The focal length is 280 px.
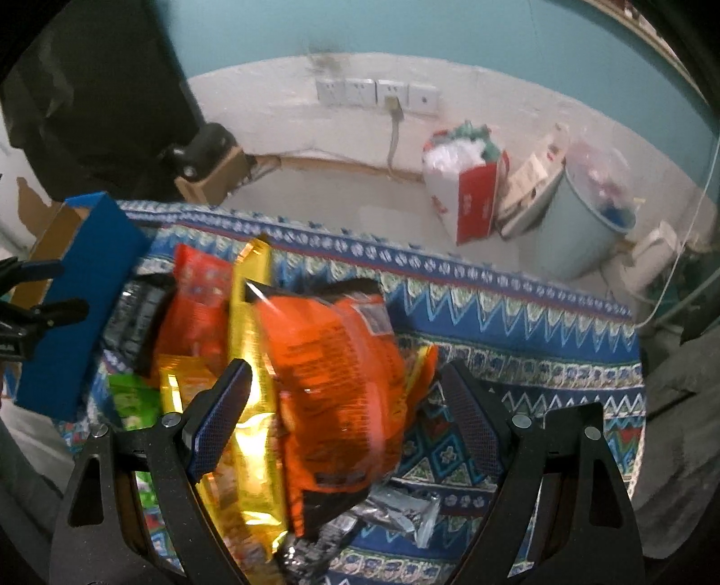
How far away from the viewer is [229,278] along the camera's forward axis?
0.226 meters

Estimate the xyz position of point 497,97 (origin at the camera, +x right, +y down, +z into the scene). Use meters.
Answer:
(0.357, -0.466, 0.478)

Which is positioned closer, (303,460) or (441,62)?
(303,460)

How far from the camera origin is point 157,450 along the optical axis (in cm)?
5.3

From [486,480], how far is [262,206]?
2.930 ft

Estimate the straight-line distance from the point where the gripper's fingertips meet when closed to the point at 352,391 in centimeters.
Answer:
1.4

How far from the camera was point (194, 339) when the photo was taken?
20.2 centimetres

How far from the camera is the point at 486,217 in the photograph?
62.0 cm

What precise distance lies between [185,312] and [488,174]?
23.44 inches

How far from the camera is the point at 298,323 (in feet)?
0.440

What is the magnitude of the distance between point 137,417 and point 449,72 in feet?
2.656

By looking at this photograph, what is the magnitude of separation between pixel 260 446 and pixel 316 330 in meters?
0.080

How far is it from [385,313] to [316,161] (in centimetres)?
86.1

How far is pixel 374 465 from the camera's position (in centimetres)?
12.8

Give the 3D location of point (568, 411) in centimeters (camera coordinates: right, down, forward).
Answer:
(20.4, 11.2, 17.9)

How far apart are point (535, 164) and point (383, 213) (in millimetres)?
456

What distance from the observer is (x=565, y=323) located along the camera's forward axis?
0.210 metres

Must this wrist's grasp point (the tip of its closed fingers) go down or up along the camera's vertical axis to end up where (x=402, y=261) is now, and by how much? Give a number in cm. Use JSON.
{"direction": "up", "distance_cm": 6.4}

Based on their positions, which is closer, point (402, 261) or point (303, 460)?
point (303, 460)

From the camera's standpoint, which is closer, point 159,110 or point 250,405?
point 250,405

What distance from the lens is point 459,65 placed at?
44.8 cm

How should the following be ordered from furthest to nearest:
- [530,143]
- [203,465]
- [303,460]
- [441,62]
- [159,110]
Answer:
[159,110] > [530,143] > [441,62] > [303,460] > [203,465]

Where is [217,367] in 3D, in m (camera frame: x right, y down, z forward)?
(-0.107, 0.062, 0.201)

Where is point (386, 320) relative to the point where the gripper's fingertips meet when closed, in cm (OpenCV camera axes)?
(2.1, -2.0, 3.1)

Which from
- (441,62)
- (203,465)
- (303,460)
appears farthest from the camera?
(441,62)

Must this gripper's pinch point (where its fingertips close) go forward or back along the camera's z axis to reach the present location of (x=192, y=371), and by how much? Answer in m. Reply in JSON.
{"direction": "forward", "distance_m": 0.035}

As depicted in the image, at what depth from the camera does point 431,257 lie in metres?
0.250
